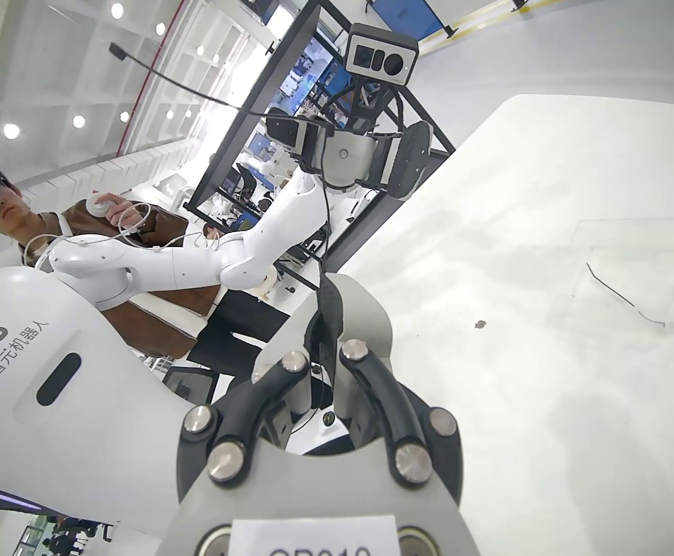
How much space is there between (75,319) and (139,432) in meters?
0.18

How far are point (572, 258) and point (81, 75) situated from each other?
4258 millimetres

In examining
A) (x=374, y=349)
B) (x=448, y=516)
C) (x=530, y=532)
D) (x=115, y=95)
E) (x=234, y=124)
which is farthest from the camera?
(x=115, y=95)

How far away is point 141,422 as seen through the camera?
36.8 centimetres

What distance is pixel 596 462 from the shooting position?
18.4cm

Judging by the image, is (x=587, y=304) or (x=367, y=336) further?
(x=587, y=304)

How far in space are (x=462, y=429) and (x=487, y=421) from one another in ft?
0.10

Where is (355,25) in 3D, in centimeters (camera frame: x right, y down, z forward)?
(2.6, -23.4, 22.1)

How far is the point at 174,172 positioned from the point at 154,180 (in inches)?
14.98

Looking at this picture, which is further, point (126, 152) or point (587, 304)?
point (126, 152)

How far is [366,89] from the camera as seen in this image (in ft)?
0.88

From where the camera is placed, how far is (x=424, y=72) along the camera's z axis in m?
2.72

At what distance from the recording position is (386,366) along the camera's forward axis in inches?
3.26

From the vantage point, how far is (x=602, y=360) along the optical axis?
0.703ft

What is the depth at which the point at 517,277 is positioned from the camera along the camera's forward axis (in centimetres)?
32.0

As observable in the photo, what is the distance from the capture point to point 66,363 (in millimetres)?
299

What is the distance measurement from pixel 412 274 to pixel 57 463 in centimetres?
56.2

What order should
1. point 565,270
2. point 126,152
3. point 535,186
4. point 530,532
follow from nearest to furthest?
point 530,532
point 565,270
point 535,186
point 126,152

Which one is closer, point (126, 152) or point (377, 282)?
point (377, 282)

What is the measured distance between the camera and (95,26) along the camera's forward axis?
218.9 cm

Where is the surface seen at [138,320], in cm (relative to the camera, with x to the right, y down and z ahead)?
(-60.9, 13.8, 81.8)

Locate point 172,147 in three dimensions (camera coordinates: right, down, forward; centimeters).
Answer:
(-270.6, -227.9, 435.6)

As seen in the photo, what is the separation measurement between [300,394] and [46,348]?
0.38 m
